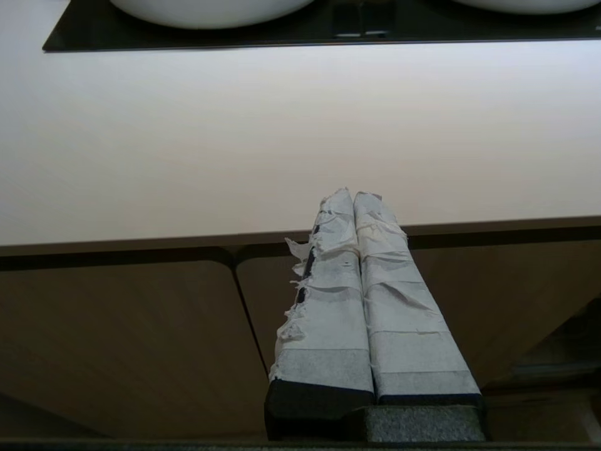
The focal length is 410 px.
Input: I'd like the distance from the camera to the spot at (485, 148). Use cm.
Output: 39.1
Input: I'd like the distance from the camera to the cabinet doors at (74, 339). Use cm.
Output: 48.2
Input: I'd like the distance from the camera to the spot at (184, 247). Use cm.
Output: 34.5
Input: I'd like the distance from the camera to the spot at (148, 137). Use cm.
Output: 40.5
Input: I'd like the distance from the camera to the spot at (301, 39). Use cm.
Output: 50.4
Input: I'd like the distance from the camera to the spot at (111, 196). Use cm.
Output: 36.1
